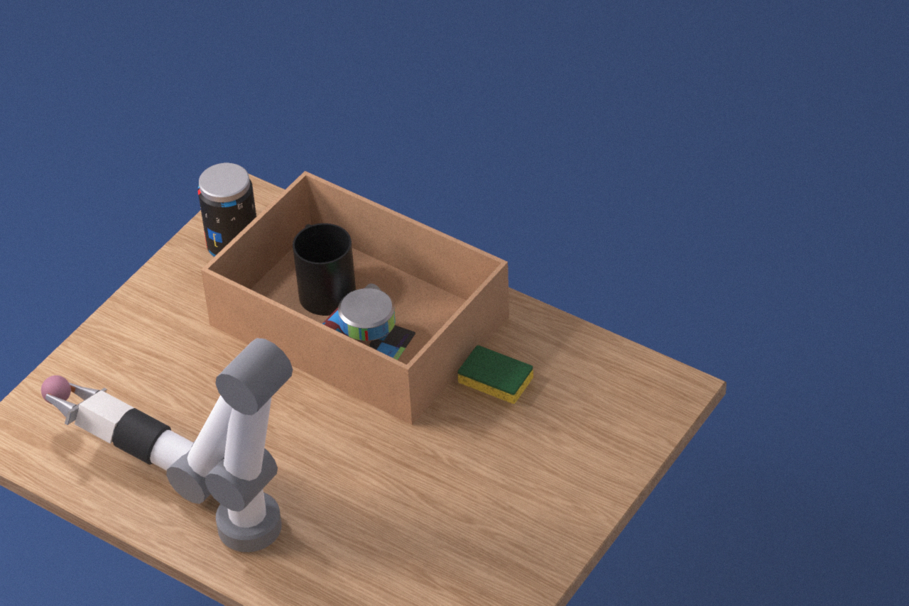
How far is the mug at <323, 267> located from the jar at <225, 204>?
About 0.7 ft
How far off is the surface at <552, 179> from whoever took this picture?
About 15.7 ft
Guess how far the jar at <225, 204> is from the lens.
About 11.3 ft
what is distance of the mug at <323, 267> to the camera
About 11.0 ft
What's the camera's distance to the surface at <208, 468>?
About 10.2 ft
